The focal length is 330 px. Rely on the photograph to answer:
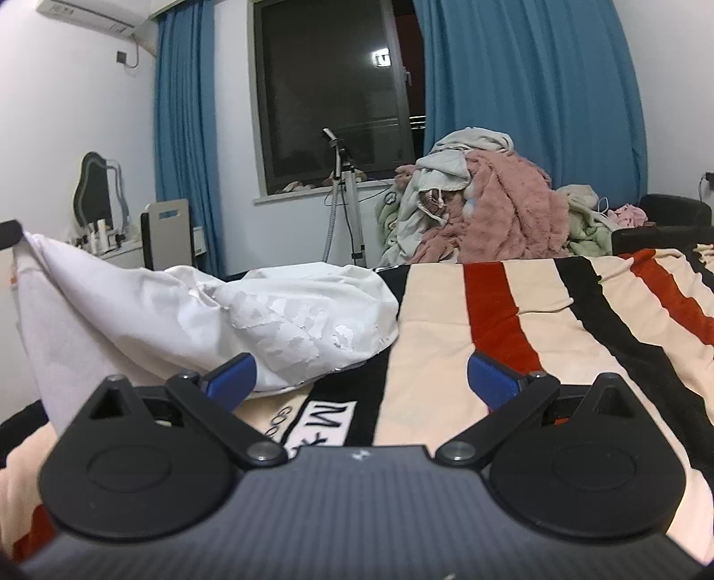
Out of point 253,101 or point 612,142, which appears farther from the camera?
point 253,101

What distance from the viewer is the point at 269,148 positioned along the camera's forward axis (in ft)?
6.357

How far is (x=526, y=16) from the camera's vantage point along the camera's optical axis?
1281mm

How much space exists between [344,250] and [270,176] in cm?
72.3

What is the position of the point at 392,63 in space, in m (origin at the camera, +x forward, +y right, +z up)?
(1.687, 0.175, 1.283)

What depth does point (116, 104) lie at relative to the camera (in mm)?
1399

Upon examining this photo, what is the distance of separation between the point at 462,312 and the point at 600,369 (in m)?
0.244

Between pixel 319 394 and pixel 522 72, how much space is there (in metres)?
1.880

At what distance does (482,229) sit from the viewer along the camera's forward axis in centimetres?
112.2

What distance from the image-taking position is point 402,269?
0.723m

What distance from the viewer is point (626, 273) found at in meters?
0.541

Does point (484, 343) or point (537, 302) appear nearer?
point (484, 343)

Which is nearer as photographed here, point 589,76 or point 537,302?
point 537,302

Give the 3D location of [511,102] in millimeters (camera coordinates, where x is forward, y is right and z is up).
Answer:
(1499, 802, 951)

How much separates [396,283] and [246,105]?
176.4cm

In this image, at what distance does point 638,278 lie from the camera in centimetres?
51.0

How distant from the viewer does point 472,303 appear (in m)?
0.549

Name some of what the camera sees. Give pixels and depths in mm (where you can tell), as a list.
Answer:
- chair [168, 237]: 1317 mm
- black armchair [670, 219]
- white garment [277, 312]
- tripod stand [348, 196]: 1514 mm
